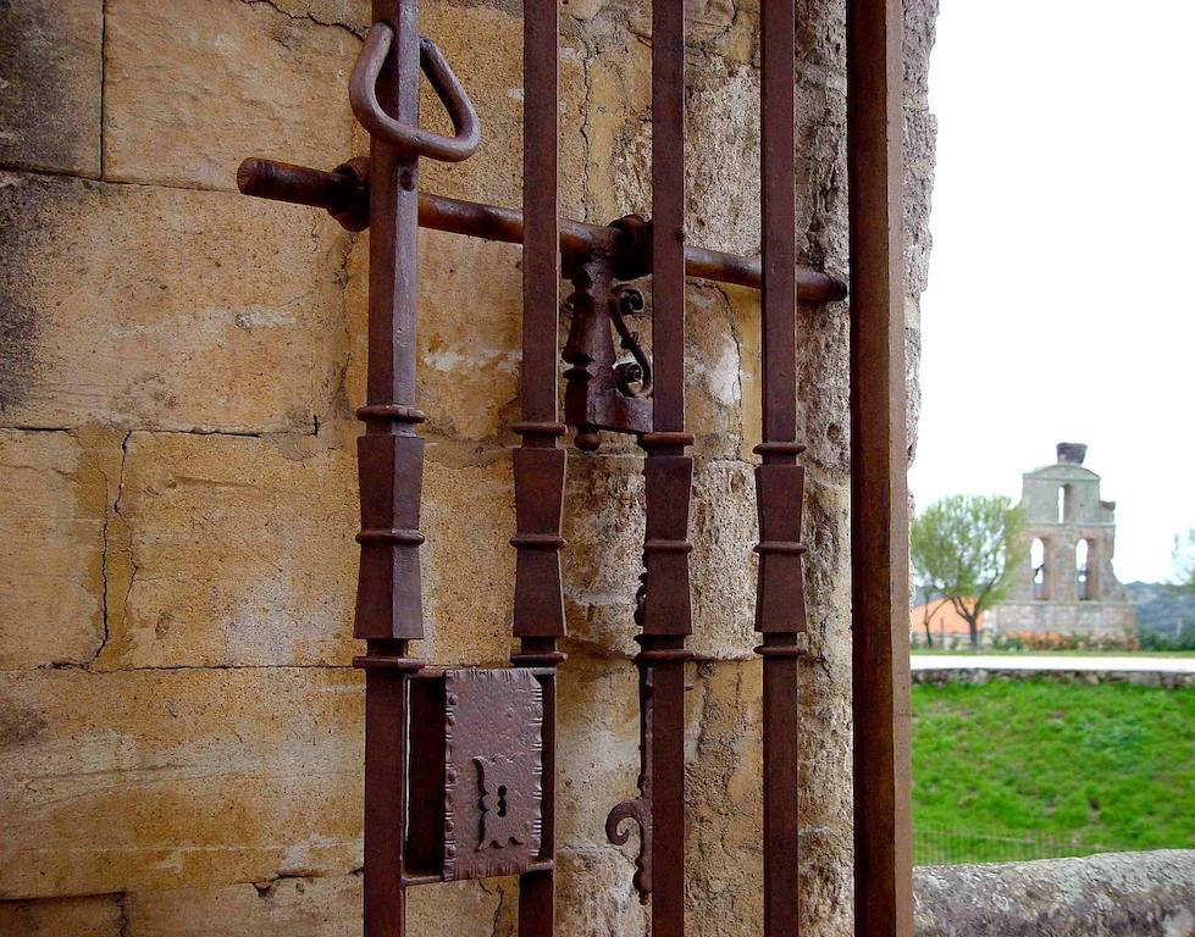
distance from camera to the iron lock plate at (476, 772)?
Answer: I'd estimate 1707 mm.
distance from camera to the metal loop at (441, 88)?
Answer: I'd estimate 1732 mm.
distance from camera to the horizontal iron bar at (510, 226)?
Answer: I'd estimate 1853 mm.
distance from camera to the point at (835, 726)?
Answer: I'd estimate 2093 mm.
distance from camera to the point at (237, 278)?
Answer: I'd estimate 1852 mm.
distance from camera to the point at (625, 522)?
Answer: I'd estimate 1993 mm.
